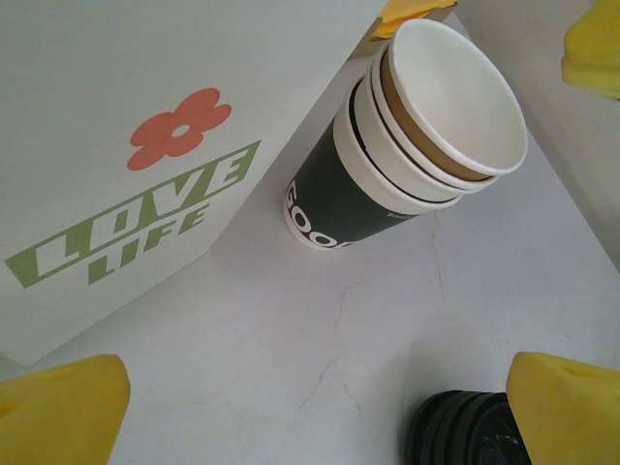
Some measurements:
Which of the point at 346,88 and the point at 365,78 is at the greater distance from the camera? Answer in a sentence. Comparing the point at 365,78 and the point at 346,88, the more distant object is the point at 346,88.
So how far away from us is the point at 287,73 in this picture? [centimeters] Answer in a sentence. In this image, the depth of the point at 287,73 is roughly 9 centimeters.
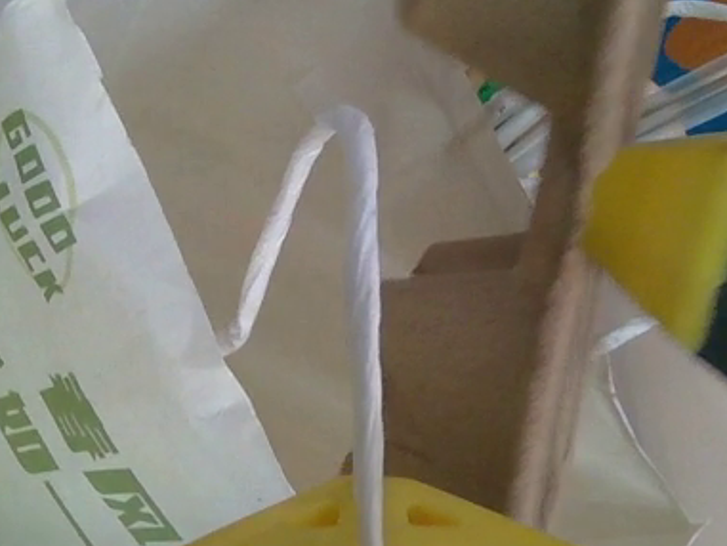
Which of the point at 21,419 and the point at 460,23 is at the greater distance from the camera? Answer in a sentence. Comparing the point at 460,23 and the point at 21,419, the more distant object is the point at 21,419.
So how far away from us is the point at 147,485 in this picture? [centimeters] Answer in a sentence. In this image, the depth of the point at 147,485 is roughly 15 centimeters.
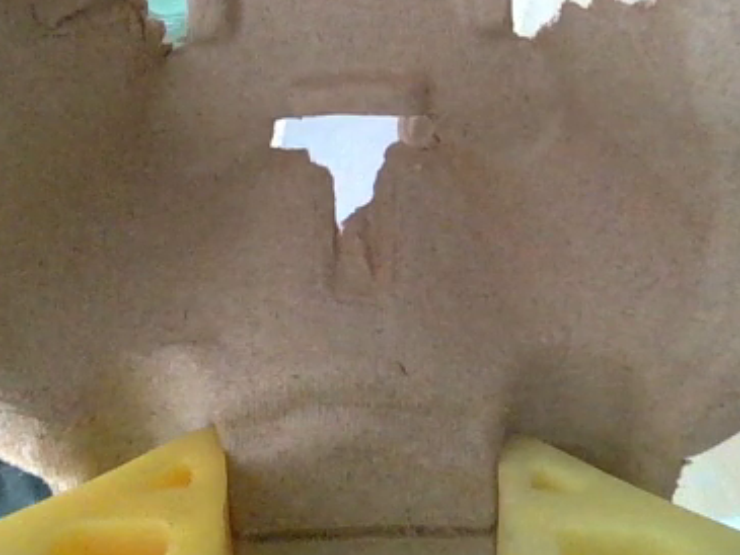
So how far away from us is the point at 501,39 in this picture? [centimeters] Answer in a sentence. In this image, the depth of the point at 501,39 is roughly 10 centimeters.
